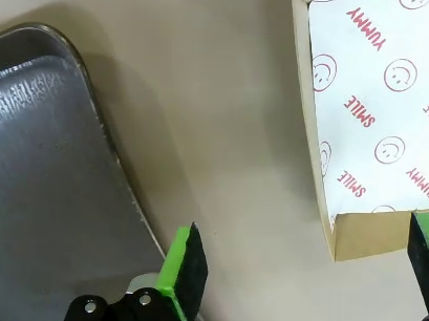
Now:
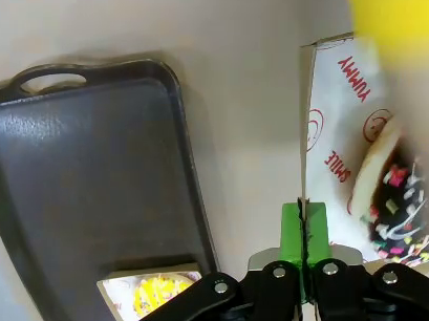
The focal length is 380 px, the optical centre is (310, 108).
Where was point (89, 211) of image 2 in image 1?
[22, 265]
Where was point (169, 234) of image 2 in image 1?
hidden
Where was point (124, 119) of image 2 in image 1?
[25, 133]
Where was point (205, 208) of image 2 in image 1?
hidden
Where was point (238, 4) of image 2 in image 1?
out of view
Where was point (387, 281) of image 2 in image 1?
on the gripper
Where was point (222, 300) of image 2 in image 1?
on the gripper
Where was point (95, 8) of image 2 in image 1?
out of view
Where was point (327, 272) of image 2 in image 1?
on the gripper
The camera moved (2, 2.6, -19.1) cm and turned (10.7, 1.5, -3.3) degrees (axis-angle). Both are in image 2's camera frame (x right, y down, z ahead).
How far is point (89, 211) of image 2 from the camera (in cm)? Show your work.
In image 1: (22, 265)
Lens distortion: too large to triangulate
Depth ≈ 37.0 cm
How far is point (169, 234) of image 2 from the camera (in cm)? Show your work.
In image 1: hidden, so can't triangulate
Depth ≈ 38.7 cm
